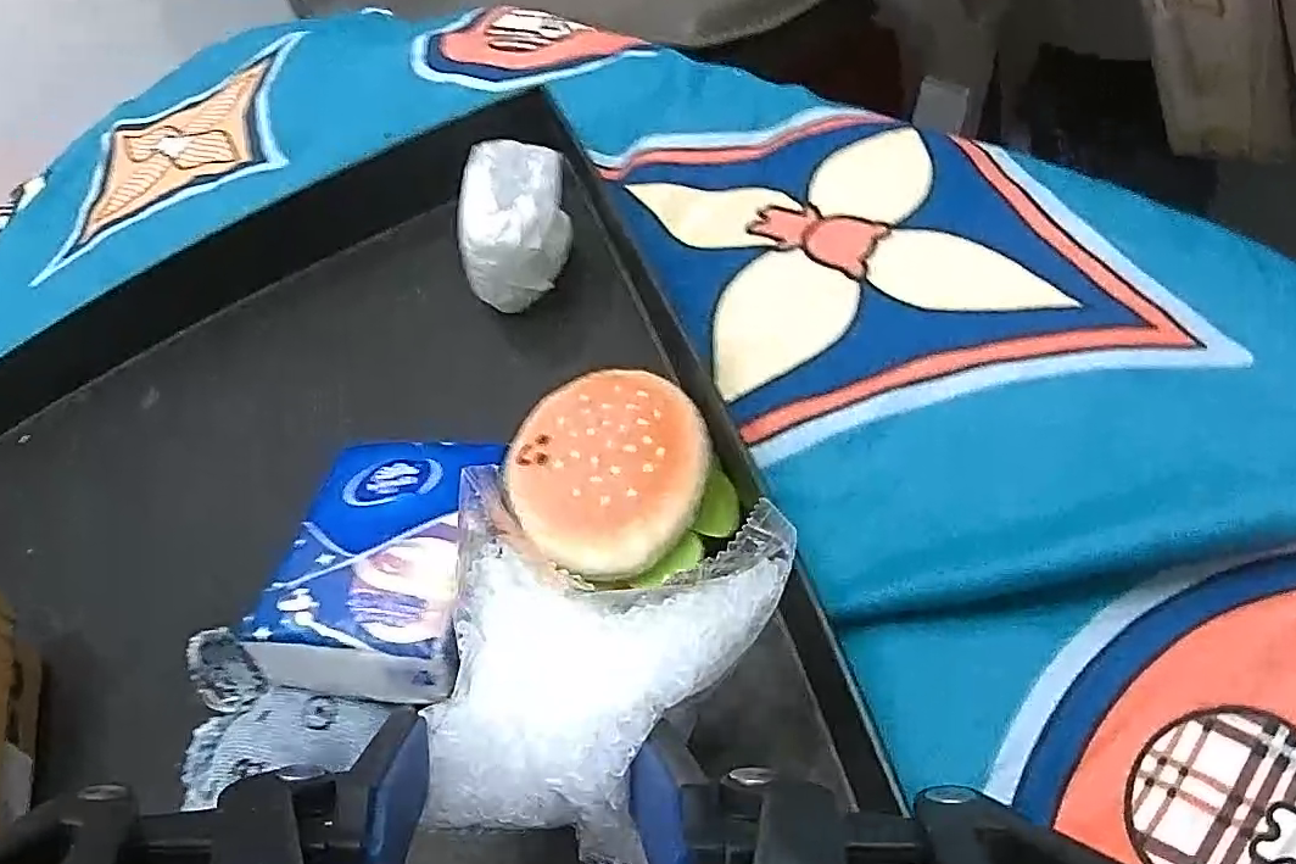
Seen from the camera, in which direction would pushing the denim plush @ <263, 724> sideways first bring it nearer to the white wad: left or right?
Right.
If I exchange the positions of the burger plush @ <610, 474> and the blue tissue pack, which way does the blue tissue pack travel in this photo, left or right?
Right.
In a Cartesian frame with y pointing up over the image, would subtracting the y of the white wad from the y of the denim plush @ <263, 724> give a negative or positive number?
Negative.
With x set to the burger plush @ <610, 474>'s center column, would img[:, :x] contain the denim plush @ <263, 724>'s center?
Yes.
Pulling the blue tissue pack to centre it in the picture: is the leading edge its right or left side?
Right.
